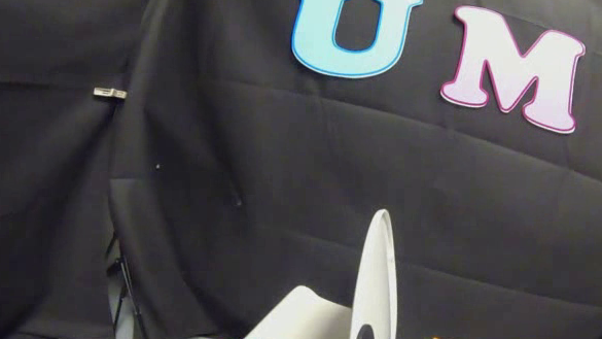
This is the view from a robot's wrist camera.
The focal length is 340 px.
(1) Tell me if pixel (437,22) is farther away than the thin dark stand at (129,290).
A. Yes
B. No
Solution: B
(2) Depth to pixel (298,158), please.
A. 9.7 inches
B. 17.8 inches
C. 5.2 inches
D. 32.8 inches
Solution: D
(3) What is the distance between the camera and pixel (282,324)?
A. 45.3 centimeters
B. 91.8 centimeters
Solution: A
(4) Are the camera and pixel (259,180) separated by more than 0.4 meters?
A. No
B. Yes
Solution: B
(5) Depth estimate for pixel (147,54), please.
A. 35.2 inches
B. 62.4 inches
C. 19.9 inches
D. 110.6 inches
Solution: A
